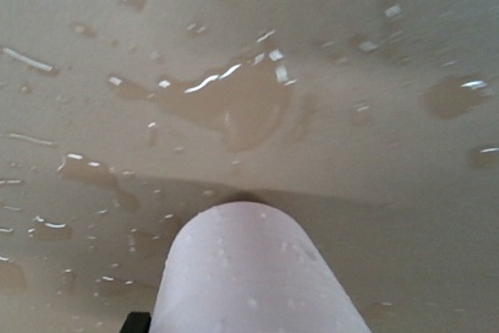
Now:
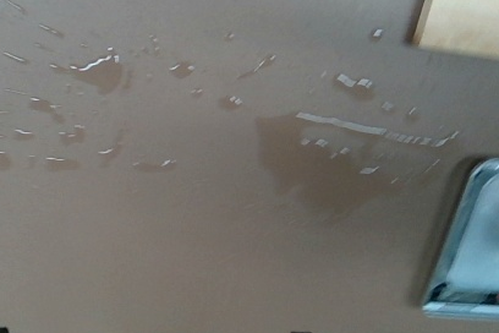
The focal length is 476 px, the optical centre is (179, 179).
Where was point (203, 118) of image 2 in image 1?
[483, 217]
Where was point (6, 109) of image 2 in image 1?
[12, 176]
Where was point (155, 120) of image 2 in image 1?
[358, 216]
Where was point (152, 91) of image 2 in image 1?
[360, 148]
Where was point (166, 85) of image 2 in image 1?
[402, 134]
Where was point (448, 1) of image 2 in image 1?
out of view
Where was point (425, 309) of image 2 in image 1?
out of view
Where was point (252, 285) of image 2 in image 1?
out of view
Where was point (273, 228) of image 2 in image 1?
out of view
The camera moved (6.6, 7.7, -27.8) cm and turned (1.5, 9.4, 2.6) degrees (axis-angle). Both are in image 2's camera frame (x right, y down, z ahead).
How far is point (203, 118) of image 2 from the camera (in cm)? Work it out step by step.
Match in image 1: (483, 217)
Lens distortion: small
Corrected for the turn = (483, 217) rotated by (-1.5, -9.4, -2.6) degrees = (385, 215)
Shift in x = 385 - 203 = 182 px
Pixels from centre = 385 - 179 = 206 px
Depth = (focal length * move right - pixels from centre * move ahead) / shift = (476 * 6.6 - 206 * (-27.8)) / 182 = (3141.6 - (-5726.8)) / 182 = 8868.4 / 182 = 48.7 cm
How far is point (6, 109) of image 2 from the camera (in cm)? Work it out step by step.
Match in image 1: (12, 176)
Lens distortion: small
Corrected for the turn = (12, 176) rotated by (-1.5, -9.4, -2.6) degrees = (-82, 199)
Shift in y = 199 - 109 = 90 px
Pixels from centre = 199 - 179 = 20 px
Depth = (focal length * move down - pixels from centre * move ahead) / shift = (476 * 7.7 - 20 * (-27.8)) / 90 = (3665.2 - (-556)) / 90 = 4221.2 / 90 = 46.9 cm
